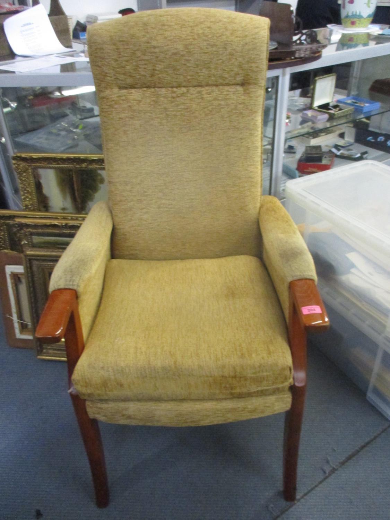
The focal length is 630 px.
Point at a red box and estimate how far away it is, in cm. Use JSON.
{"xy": [315, 166], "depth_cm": 246.1}
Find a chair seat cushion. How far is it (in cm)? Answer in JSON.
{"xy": [186, 332], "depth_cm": 166.0}
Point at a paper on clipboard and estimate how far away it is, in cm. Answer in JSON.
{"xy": [32, 33], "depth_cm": 219.2}
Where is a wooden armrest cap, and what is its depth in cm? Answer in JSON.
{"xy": [55, 315], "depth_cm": 152.7}
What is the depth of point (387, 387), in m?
1.998
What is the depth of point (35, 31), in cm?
219.3
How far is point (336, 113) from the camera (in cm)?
250.1
